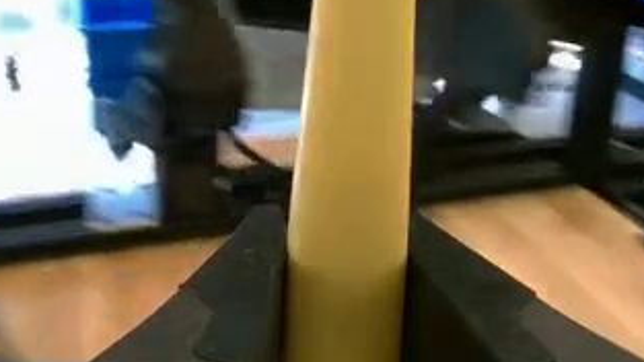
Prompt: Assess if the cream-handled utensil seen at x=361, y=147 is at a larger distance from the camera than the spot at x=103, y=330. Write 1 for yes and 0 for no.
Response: 0

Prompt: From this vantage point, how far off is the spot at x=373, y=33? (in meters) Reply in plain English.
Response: The depth of the spot at x=373, y=33 is 0.090 meters.

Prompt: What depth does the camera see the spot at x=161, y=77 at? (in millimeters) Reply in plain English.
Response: The distance from the camera to the spot at x=161, y=77 is 474 millimeters.

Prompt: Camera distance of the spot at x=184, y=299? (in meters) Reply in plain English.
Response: In this image, the depth of the spot at x=184, y=299 is roughly 0.074 meters.

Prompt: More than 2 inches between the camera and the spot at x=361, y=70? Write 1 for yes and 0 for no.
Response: 1

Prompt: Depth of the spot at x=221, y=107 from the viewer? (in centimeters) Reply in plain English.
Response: The spot at x=221, y=107 lies at roughly 49.8 centimeters from the camera.

